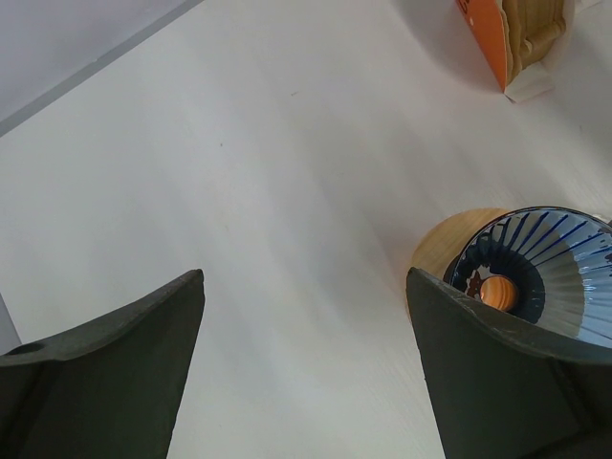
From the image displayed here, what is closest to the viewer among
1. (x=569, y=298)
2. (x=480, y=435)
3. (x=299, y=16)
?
(x=480, y=435)

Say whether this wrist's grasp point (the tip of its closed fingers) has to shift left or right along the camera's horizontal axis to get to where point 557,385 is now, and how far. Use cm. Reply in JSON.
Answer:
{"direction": "right", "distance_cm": 4.2}

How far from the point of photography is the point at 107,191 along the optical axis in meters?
0.466

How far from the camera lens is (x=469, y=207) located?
0.405 metres

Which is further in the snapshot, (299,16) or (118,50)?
(118,50)

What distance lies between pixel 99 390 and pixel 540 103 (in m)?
0.476

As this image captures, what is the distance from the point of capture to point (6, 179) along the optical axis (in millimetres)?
487

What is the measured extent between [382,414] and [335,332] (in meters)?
0.098

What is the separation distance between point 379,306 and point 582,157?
0.269 meters

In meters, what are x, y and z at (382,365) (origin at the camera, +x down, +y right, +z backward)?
(0.143, 0.079, -0.401)

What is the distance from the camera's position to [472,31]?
0.418 m

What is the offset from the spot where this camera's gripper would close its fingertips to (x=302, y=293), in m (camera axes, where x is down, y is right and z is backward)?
(0.050, -0.006, -0.271)

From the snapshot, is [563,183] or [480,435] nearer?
[480,435]

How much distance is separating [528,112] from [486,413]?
1.366ft

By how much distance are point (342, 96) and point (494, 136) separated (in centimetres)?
17.6

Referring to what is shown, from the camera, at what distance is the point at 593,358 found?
63mm

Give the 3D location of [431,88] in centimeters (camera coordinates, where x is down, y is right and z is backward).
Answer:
(-16.4, 14.0, -42.4)

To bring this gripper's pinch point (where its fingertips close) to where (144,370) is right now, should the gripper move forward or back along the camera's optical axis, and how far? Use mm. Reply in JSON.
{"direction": "back", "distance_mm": 53}

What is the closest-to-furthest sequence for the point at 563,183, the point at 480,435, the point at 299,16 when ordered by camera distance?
the point at 480,435 < the point at 563,183 < the point at 299,16

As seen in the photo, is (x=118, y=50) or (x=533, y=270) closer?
(x=533, y=270)

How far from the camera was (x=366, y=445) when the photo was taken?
0.394 metres

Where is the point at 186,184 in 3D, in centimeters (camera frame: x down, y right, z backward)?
(-5.9, -14.9, -45.3)

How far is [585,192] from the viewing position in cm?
39.0

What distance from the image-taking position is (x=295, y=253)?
42.6cm

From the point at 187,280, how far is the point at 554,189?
0.407 m

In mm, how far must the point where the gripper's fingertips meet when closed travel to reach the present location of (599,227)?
152

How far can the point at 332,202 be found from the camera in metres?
0.427
